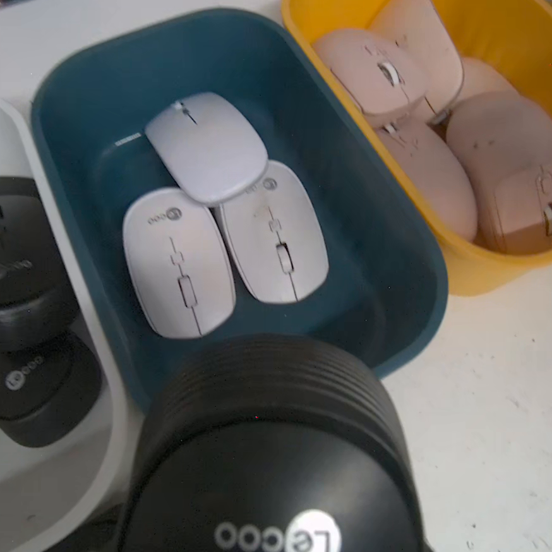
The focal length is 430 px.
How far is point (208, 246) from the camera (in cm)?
25.6
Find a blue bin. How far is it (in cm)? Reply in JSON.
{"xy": [374, 311], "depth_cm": 26.5}
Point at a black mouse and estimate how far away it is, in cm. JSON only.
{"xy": [17, 303], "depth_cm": 20.7}
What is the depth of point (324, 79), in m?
0.256
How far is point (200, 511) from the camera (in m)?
0.072
